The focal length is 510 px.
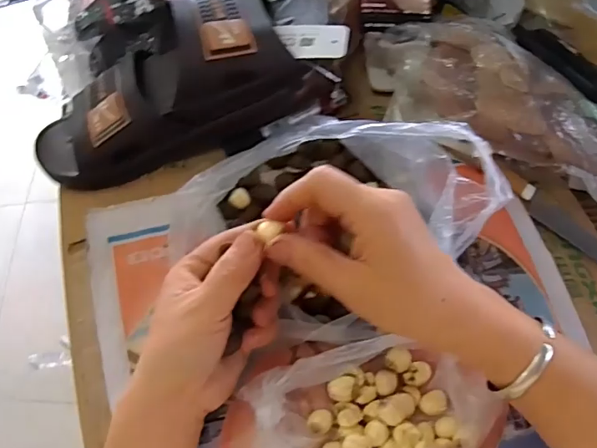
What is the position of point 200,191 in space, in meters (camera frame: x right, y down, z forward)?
(-0.070, -0.024, 0.362)

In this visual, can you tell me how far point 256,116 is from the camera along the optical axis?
43.4 centimetres

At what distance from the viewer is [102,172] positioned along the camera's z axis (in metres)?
0.43

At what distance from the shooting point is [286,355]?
0.35m

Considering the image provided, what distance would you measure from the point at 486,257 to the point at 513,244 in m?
0.03

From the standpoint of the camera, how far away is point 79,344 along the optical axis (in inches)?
14.56

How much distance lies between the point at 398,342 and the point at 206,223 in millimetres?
159

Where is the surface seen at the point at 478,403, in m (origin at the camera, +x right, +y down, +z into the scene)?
(0.115, 0.110, 0.294)

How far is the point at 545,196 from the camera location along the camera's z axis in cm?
42.1

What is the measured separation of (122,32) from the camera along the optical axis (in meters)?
0.46

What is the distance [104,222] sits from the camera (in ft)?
1.32

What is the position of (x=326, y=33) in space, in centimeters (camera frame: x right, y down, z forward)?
(2.4, -15.9, 40.7)

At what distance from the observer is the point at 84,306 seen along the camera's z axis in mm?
376

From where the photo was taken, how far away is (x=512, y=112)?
15.46 inches
